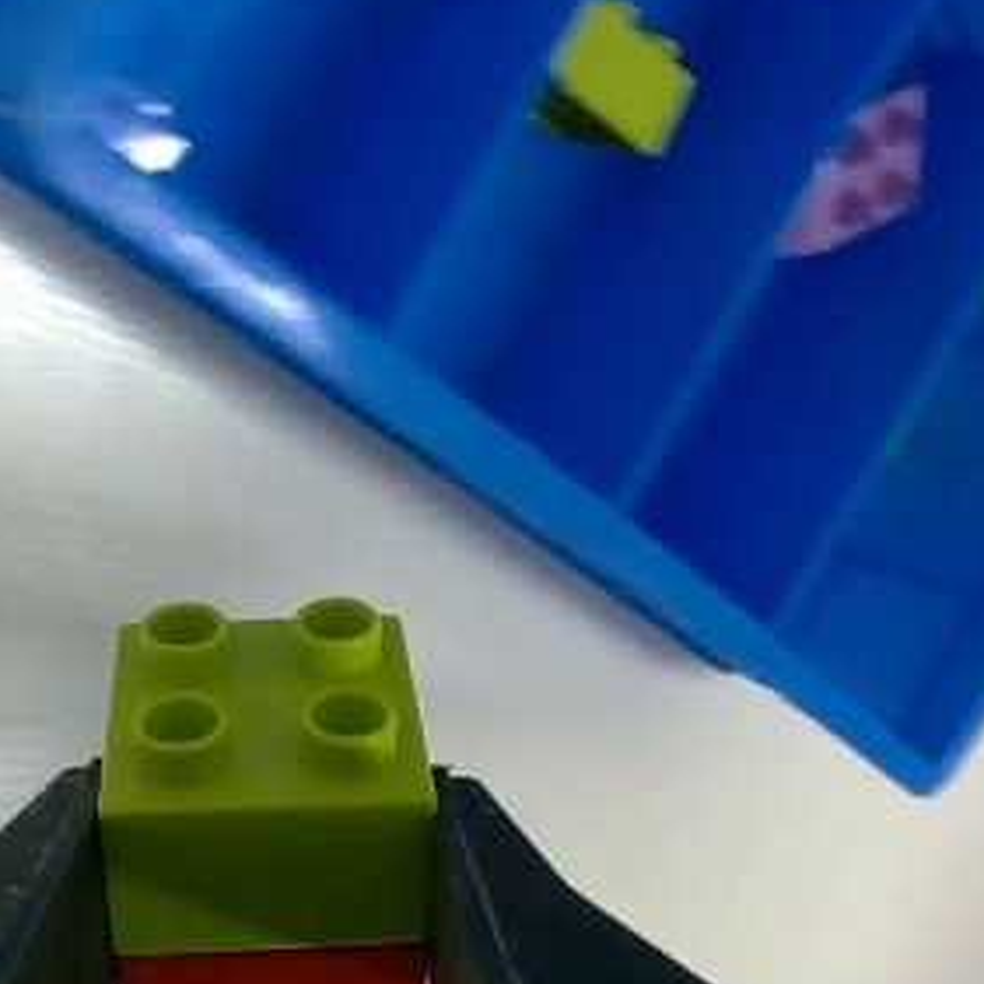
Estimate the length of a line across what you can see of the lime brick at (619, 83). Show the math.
Physical size: about 2.9 cm
Edge pixels: (588, 146), (646, 30)
Size in pixels = sqrt((646 - 588)^2 + (146 - 30)^2) = 130 px
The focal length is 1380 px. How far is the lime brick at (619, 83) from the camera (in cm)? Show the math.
Depth = focal length * physical size / size in pixels = 1380 * 2.9 / 130 = 30.8 cm
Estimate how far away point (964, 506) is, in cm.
41.5
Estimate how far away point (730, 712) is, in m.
0.480
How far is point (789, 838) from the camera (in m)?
0.539
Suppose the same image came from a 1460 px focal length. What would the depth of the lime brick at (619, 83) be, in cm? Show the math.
Depth = focal length * physical size / size in pixels = 1460 * 2.9 / 130 = 32.6 cm
